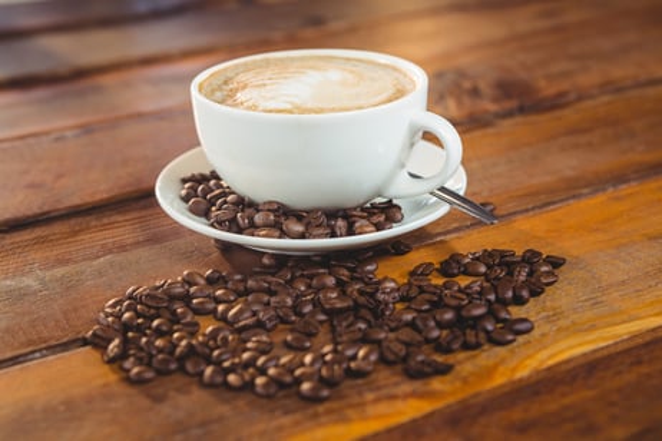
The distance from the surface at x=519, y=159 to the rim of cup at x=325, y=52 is 121 mm.
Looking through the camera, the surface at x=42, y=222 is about 668 mm away.
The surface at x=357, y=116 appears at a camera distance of 605 mm.
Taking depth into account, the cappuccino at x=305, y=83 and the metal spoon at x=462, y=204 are 94 mm apart.
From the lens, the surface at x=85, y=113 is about 811 mm away.
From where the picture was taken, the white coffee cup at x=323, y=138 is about 607 mm away.
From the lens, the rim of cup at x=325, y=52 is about 691 mm away.
